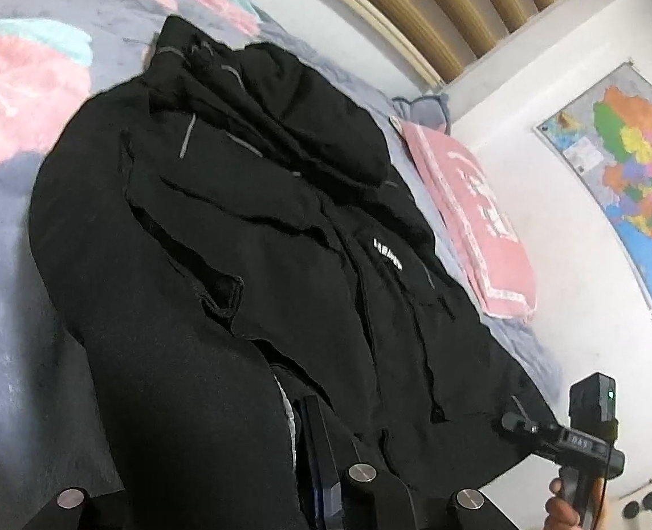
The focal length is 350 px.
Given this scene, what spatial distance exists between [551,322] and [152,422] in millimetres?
1167

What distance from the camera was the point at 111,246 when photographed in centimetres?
10.4

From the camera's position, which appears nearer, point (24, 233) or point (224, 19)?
point (24, 233)

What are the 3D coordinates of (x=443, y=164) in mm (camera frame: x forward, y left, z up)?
(970, -350, 298)

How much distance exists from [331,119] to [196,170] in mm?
188

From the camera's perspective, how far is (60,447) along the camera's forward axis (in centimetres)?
8.5

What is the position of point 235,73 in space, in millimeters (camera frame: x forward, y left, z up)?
(312, 83, 198)

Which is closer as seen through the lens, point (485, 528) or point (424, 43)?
point (485, 528)

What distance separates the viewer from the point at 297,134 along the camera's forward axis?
0.325 m

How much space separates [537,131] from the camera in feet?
3.635

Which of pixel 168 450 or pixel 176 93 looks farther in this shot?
pixel 176 93

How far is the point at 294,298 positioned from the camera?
0.631 feet

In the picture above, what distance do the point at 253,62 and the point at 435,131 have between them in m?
0.900

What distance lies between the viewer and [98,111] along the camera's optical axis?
170 millimetres

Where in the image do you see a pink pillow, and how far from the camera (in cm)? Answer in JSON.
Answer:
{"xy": [475, 230], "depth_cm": 84.4}

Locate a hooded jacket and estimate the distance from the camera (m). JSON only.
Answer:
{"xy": [259, 277], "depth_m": 0.186}

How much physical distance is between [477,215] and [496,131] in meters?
0.589

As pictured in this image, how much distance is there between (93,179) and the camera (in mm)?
130

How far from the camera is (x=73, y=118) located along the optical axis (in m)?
0.157
